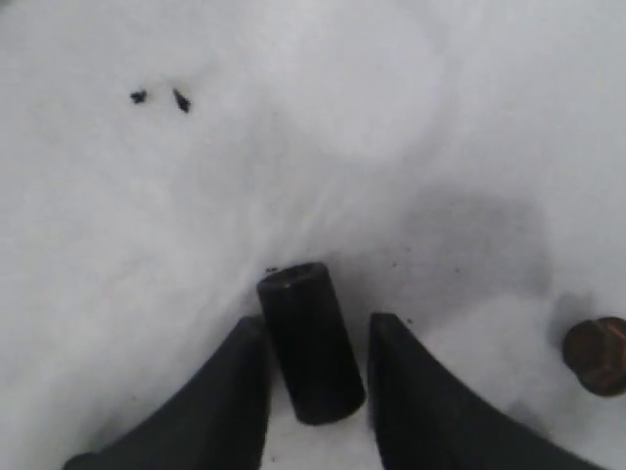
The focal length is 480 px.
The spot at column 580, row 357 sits 12.9 cm from the camera.
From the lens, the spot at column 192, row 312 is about 12.0 cm away.
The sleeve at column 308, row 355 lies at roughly 11.2 cm from the camera.
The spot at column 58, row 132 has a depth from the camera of 11.2 cm.
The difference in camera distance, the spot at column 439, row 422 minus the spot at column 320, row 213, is -5.1 cm.
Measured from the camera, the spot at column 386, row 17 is 12.0 cm away.
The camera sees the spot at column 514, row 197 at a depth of 13.0 cm.
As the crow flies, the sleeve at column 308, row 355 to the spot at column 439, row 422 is 4.5 cm.
